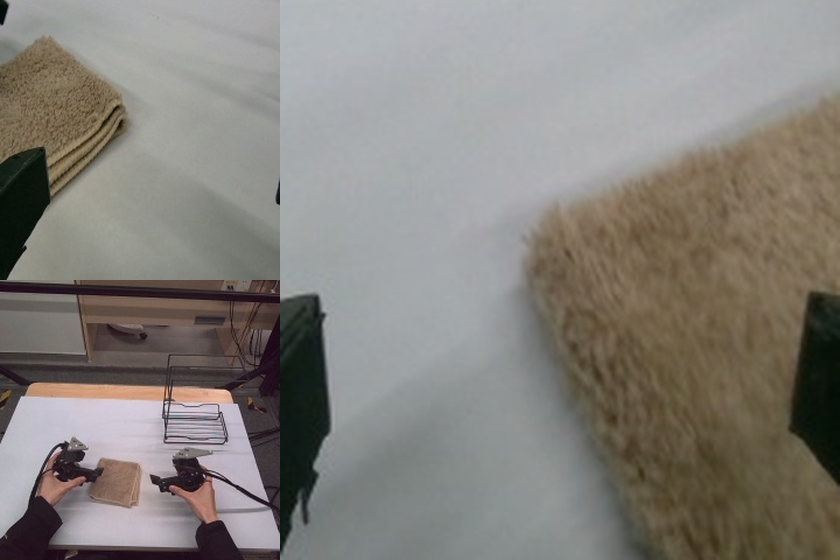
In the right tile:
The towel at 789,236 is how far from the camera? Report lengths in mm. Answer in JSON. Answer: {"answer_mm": 155}
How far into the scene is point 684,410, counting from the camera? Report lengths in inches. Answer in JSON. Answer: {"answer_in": 5.3}
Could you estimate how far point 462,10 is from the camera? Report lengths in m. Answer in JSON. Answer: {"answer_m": 0.183}
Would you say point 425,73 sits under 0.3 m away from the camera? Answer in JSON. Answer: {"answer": true}
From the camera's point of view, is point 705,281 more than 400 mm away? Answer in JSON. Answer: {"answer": false}
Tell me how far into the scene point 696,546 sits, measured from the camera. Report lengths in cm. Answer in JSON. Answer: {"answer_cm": 12.5}
